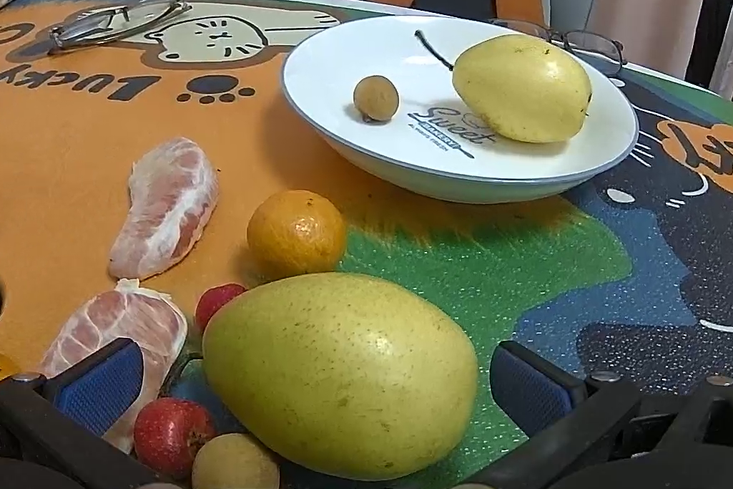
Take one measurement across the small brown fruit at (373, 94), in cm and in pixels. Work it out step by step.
Physical size ~ 2.7 cm
Edge pixels: (362, 79), (391, 118)
Size in the image = sqrt((391 - 362)**2 + (118 - 79)**2) = 49 px
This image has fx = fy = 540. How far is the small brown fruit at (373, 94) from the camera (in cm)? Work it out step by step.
Depth = focal length * physical size / size in the image = 540 * 2.7 / 49 = 29.8 cm
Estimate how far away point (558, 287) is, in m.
0.22
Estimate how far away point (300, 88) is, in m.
0.28
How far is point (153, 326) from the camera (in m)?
0.18
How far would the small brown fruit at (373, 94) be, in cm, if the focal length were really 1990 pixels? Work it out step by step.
Depth = focal length * physical size / size in the image = 1990 * 2.7 / 49 = 109.7 cm
